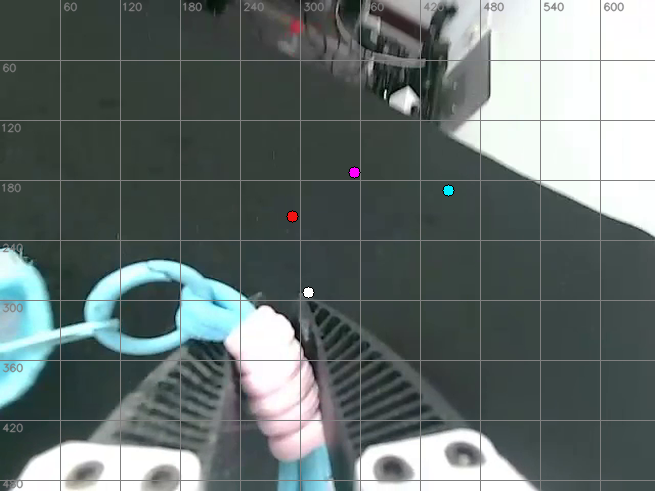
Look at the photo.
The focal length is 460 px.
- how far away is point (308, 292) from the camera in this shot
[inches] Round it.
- Estimated at 13 inches.
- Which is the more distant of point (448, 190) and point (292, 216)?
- Point (448, 190) is further.
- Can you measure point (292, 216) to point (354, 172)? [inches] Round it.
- I'd say 3 inches.
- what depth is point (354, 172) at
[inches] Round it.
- Point (354, 172) sits about 15 inches away.
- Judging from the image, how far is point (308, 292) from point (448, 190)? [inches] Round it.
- Approximately 7 inches.
